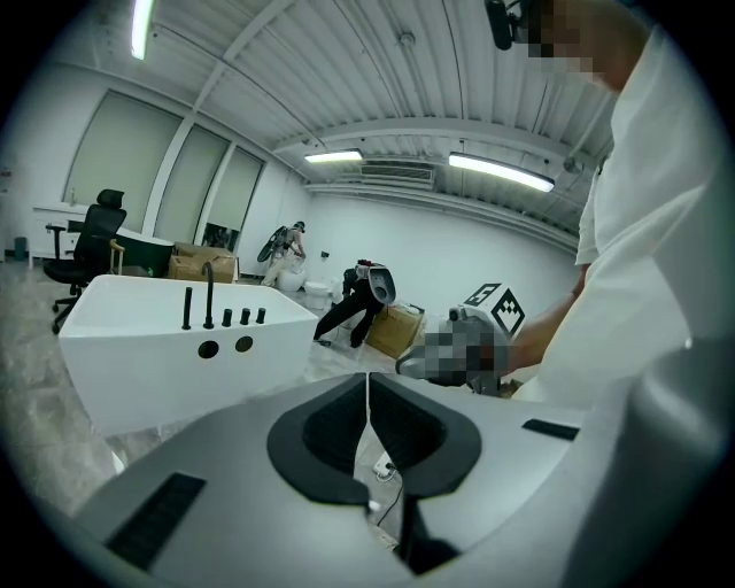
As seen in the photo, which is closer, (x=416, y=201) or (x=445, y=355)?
(x=445, y=355)

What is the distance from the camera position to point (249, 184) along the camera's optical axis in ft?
9.045

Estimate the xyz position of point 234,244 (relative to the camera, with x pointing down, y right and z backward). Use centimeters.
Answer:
(-95.7, -267.6, -296.1)

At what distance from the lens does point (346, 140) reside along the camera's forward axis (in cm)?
219.8

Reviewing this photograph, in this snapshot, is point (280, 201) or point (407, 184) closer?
point (407, 184)

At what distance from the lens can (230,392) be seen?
790 mm

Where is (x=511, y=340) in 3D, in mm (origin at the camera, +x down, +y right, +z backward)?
(64, 186, -181)

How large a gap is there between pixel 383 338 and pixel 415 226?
2125mm

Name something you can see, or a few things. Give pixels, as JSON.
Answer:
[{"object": "bathtub", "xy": [185, 346]}]

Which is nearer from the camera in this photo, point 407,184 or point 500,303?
point 500,303

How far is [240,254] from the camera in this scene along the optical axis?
311.0 centimetres

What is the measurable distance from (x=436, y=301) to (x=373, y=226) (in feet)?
6.328

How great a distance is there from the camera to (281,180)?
3296 mm

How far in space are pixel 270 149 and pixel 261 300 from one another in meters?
3.248

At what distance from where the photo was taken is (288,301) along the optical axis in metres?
1.424

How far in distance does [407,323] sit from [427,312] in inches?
35.40

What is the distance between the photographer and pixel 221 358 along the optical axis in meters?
0.705

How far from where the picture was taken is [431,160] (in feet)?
6.529
